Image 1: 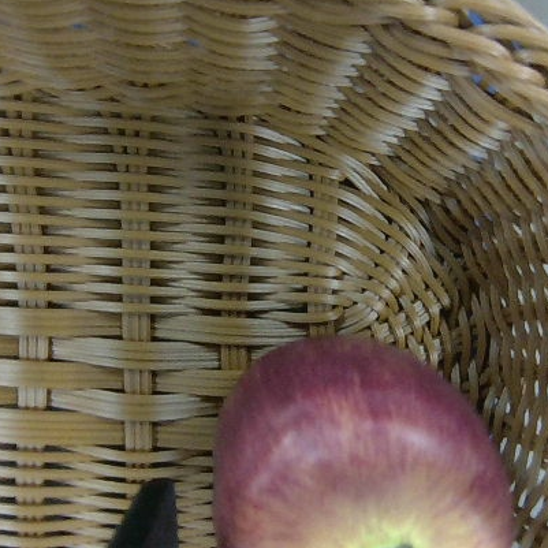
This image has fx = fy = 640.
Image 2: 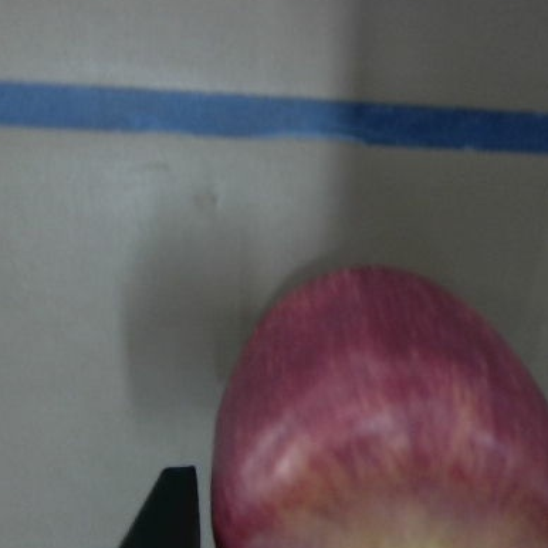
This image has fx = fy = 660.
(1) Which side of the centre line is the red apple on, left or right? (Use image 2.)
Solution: right
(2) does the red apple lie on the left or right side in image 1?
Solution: right
